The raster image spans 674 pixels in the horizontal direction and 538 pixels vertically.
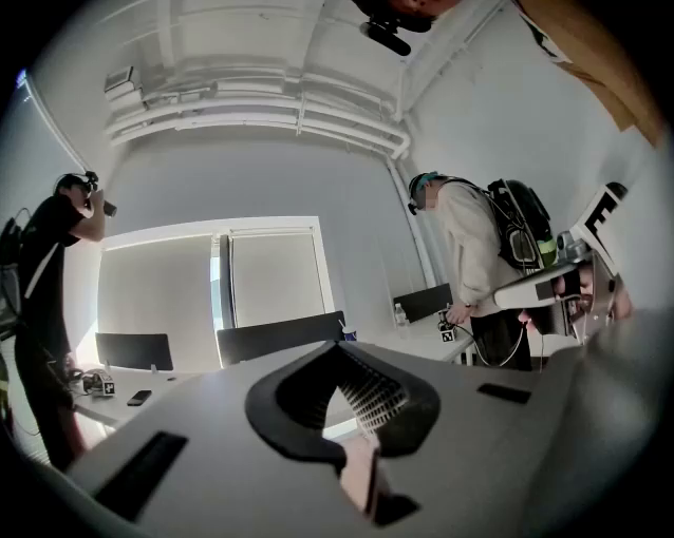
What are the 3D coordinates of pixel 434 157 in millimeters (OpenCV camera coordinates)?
(1352, -1540, 1725)

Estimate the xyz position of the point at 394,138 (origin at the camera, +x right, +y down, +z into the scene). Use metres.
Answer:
(0.803, -1.817, 1.771)

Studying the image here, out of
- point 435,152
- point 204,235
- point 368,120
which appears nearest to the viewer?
point 204,235

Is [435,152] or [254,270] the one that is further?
[435,152]

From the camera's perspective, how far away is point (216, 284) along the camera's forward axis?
3.427 feet

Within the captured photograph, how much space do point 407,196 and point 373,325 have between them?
62.69 inches

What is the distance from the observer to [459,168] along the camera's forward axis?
1456mm

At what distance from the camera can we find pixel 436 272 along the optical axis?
5.160 feet

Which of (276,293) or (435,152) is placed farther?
(435,152)

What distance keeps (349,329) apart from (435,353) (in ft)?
1.637

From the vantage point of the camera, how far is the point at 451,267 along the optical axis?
1.690 metres

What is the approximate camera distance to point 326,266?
1.201 m

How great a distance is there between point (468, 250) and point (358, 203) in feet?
3.976

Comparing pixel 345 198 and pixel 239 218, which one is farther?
pixel 345 198

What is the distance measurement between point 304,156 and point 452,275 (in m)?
2.163

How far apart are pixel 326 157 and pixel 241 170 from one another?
945 millimetres

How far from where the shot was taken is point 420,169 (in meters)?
1.978

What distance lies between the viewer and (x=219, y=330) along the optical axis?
768mm

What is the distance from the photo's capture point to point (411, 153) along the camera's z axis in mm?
2073

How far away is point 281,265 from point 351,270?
0.577m

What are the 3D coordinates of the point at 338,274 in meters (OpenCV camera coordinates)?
(0.012, 0.045, 1.218)

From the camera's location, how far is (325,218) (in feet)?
4.369

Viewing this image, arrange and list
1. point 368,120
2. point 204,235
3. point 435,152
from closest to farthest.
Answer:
1. point 204,235
2. point 368,120
3. point 435,152
